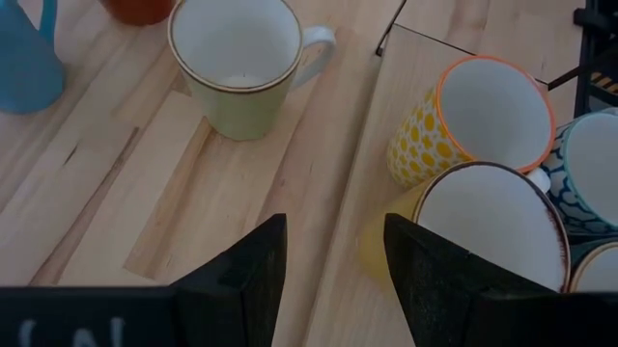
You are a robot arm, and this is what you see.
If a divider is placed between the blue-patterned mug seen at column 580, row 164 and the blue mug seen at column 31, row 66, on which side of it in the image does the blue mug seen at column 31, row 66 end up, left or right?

Left.

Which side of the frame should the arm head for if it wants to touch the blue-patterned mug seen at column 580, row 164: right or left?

Right.

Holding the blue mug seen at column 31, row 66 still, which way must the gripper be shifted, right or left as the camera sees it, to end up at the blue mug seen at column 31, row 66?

Left.

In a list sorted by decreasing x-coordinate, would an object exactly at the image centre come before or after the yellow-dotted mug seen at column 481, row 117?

After.

